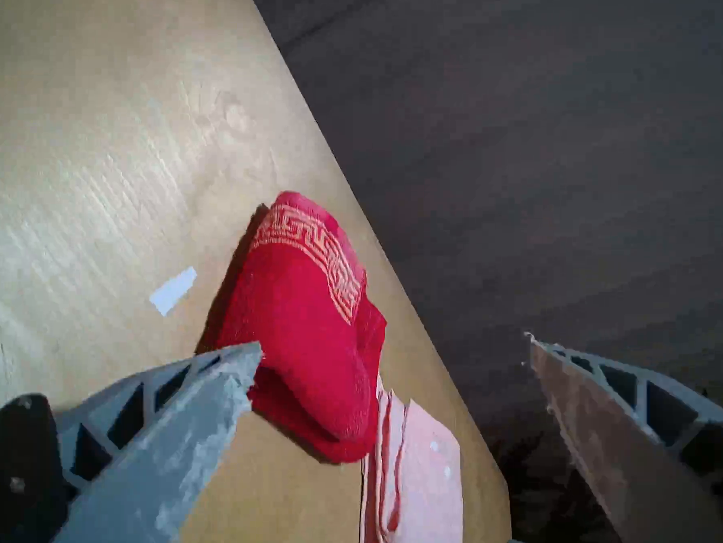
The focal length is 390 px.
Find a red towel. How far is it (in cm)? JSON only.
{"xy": [301, 302], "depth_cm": 27.0}
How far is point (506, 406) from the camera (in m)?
1.43
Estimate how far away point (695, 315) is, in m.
1.19
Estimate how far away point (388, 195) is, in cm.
115.9
